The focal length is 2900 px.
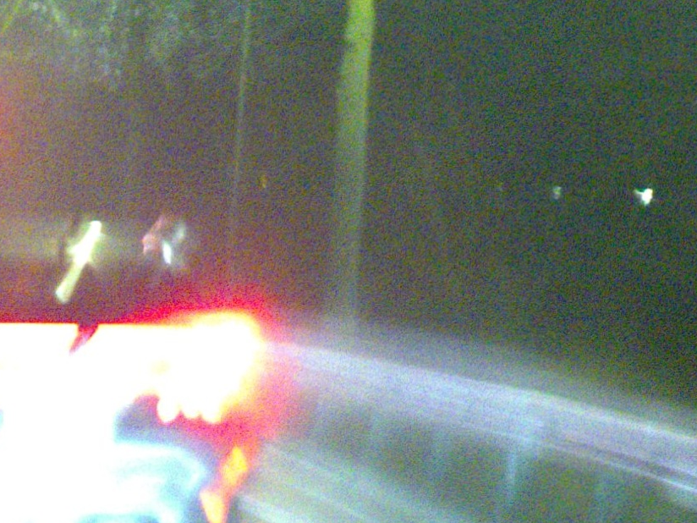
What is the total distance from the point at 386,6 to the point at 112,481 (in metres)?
13.3

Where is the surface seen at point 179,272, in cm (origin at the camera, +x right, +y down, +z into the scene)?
(-72, 5, 1243)

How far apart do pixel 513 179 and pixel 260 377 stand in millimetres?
30447

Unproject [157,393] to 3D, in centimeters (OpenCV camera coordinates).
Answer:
(-82, 56, 1244)

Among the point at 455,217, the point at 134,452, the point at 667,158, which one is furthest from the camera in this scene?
the point at 455,217

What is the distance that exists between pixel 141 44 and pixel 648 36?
6849 mm

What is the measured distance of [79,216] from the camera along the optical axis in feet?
40.9

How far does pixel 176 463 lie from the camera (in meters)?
12.4

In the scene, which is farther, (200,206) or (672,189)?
(672,189)

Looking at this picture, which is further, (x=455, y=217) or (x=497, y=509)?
(x=455, y=217)

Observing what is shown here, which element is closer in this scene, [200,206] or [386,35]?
[200,206]

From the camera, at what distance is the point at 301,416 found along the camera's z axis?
12442mm

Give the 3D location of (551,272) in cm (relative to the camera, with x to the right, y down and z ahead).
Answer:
(300, 17, 4295)

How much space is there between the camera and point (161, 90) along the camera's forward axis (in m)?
37.2

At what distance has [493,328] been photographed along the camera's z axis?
150 feet

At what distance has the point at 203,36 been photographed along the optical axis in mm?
39389

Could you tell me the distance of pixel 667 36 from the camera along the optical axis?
38.7 meters

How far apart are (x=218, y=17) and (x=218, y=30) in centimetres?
32

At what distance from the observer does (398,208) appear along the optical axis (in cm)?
2546

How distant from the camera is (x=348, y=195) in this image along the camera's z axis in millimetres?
25167

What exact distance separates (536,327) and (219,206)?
30.6 metres

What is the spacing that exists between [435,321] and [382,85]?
100 feet

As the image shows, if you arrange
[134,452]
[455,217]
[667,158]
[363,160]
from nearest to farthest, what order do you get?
[134,452] → [363,160] → [667,158] → [455,217]
